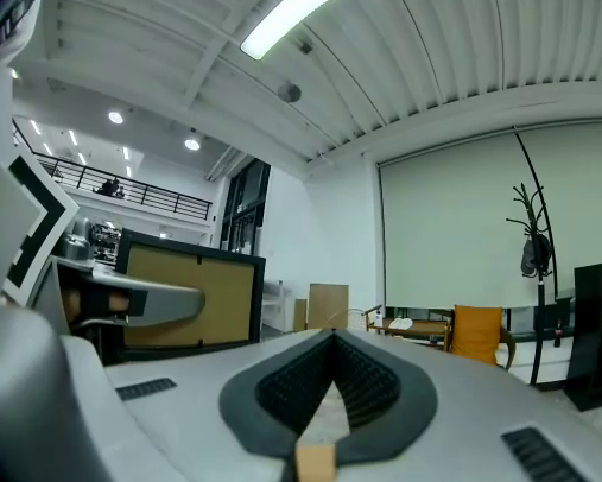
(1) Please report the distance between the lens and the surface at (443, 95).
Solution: Looks like 50.2 inches.
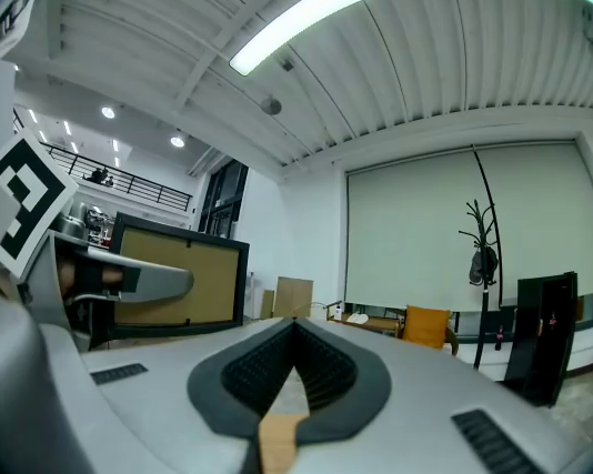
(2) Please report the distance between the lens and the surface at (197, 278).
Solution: Looks like 6.5 inches.
